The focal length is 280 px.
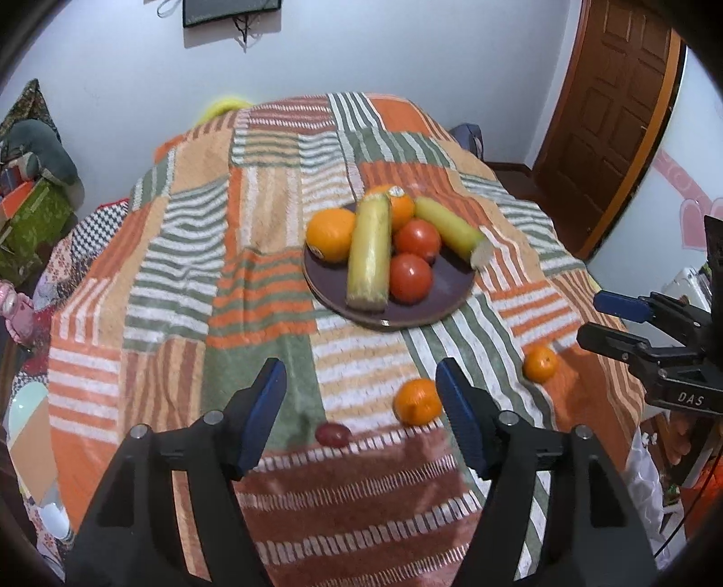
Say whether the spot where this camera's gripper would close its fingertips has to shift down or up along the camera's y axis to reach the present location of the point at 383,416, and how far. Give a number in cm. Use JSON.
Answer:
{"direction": "down", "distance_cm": 6.2}

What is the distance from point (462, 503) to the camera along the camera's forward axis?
0.478 feet

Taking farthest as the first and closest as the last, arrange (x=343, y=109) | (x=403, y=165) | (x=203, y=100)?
1. (x=203, y=100)
2. (x=343, y=109)
3. (x=403, y=165)

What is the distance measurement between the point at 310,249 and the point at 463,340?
18.4 cm

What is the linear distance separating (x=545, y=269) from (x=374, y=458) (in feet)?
1.04

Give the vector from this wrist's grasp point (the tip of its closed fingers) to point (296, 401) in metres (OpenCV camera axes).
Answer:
(-0.052, 0.053, 0.075)

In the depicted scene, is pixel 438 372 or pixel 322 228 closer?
pixel 438 372

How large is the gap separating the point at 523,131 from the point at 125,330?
2.32 m

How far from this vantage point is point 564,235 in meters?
1.44

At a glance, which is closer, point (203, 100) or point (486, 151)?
point (203, 100)

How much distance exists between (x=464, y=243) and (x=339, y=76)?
119.5cm

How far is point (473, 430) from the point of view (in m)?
0.07

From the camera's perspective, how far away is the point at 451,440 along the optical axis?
18.4cm

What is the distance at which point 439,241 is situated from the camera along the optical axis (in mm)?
280

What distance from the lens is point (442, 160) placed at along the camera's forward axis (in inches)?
18.42

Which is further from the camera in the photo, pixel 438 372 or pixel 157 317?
pixel 157 317

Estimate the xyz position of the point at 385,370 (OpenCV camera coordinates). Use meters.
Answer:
(0.019, 0.065, 0.225)

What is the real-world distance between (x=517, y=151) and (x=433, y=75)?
1025 mm

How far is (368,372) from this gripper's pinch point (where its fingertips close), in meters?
0.10

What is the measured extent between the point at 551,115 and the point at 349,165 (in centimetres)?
201.3

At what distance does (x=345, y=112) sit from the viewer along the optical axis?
0.51 meters

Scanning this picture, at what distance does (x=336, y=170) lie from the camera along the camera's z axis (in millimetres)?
405

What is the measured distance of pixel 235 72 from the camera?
31.52 inches

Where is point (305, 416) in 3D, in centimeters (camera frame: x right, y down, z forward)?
(-4.4, 9.7, 19.7)

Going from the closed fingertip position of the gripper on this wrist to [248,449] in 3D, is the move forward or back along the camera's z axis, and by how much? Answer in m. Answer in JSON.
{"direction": "back", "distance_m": 0.063}

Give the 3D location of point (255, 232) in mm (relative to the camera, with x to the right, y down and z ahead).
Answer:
(-126, -70, 306)

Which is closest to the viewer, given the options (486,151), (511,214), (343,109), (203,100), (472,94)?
(511,214)
